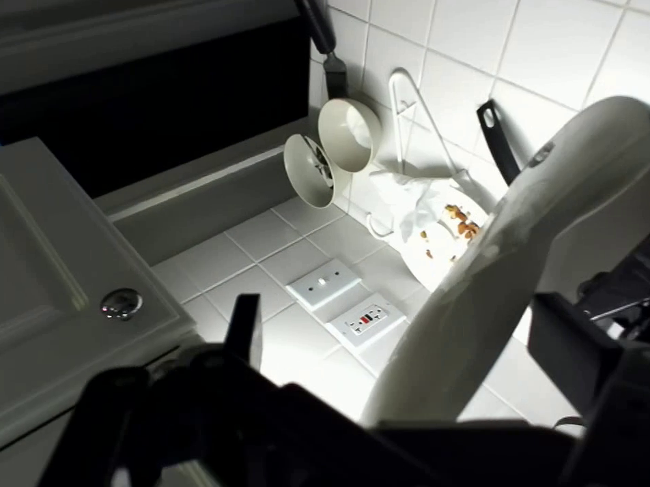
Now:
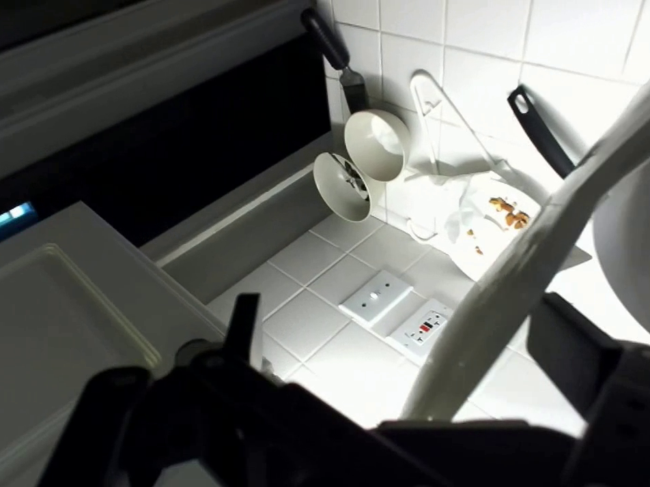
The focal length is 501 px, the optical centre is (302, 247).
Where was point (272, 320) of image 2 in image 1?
[218, 289]
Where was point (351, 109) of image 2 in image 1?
[329, 95]
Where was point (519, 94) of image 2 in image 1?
[488, 108]
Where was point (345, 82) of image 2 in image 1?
[328, 68]
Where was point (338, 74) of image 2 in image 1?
[323, 58]
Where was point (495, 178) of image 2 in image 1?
[454, 186]
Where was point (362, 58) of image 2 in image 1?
[348, 47]
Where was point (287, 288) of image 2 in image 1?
[239, 262]
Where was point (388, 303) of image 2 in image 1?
[334, 290]
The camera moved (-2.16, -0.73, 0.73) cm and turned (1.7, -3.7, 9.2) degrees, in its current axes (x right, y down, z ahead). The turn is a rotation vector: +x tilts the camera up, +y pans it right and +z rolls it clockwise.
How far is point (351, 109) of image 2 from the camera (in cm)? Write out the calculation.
Same point in image 1: (329, 95)
Lens distortion: small
Without the rotation = (329, 95) rotated by (-1.7, 3.7, -9.2) degrees = (338, 106)
Disparity in x = 338 - 351 = -13 px
Pixels from centre = 338 - 302 = 36 px
Depth = (focal length × move right - pixels from centre × move ahead) / disparity = (501 × (-2.16) - 36 × 0.73) / (-13) = (-1082.16 - 26.28) / (-13) = -1108.44 / (-13) = 85.3 cm
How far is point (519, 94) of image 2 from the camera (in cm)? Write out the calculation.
Same point in image 1: (488, 108)
Lens distortion: small
Without the rotation = (488, 108) rotated by (-1.7, 3.7, -9.2) degrees = (500, 90)
Disparity in x = 500 - 519 = -19 px
Pixels from centre = 500 - 302 = 198 px
Depth = (focal length × move right - pixels from centre × move ahead) / disparity = (501 × (-2.16) - 198 × 0.73) / (-19) = (-1082.16 - 144.54) / (-19) = -1226.7 / (-19) = 64.6 cm
